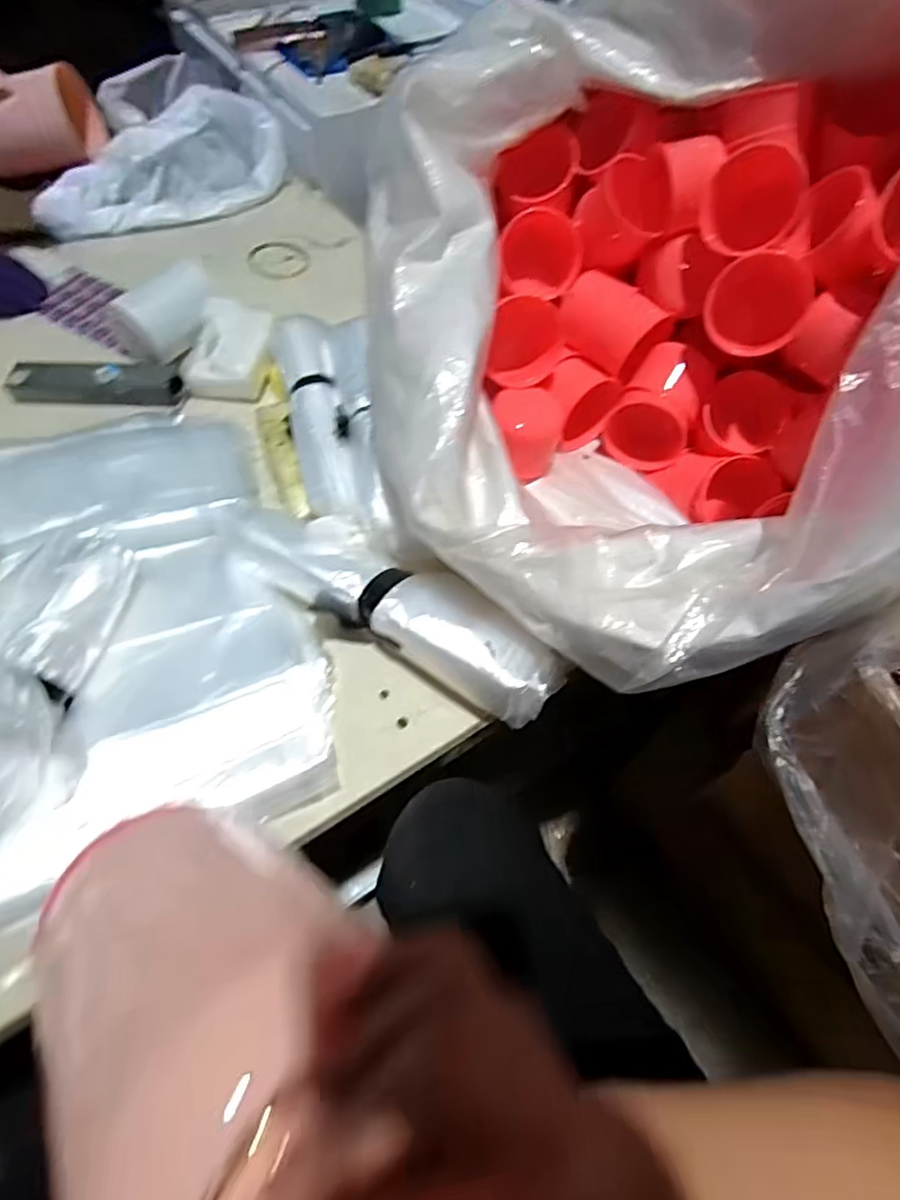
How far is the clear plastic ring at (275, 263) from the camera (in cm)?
89.8
